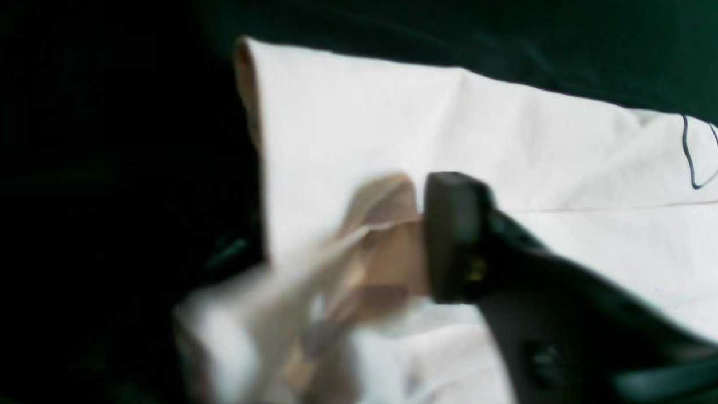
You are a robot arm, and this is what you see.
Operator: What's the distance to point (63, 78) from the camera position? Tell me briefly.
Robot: The depth of point (63, 78) is 9.0 cm.
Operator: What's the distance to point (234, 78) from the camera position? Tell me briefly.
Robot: The depth of point (234, 78) is 9.8 cm.
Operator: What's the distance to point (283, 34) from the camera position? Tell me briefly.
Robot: The depth of point (283, 34) is 10.3 cm.
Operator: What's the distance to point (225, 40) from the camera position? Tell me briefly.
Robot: The depth of point (225, 40) is 9.9 cm.
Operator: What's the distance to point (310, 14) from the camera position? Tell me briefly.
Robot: The depth of point (310, 14) is 10.4 cm.
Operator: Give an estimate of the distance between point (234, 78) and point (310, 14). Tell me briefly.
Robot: Going straight from point (234, 78) to point (310, 14) covers 3.3 cm.
